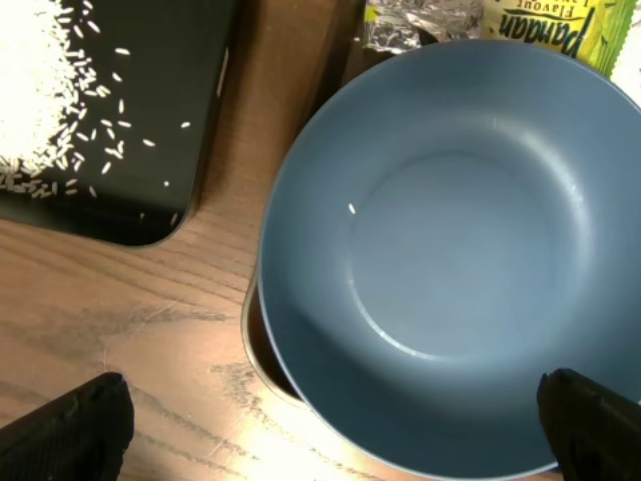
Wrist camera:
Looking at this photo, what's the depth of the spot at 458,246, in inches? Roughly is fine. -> 9 inches.
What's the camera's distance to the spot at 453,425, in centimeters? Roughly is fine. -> 22 centimeters.
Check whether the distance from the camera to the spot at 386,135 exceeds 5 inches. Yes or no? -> Yes.
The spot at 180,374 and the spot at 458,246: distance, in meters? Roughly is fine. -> 0.17 meters.
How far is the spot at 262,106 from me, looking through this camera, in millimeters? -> 238 millimeters.
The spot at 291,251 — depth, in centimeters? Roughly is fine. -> 21 centimeters.
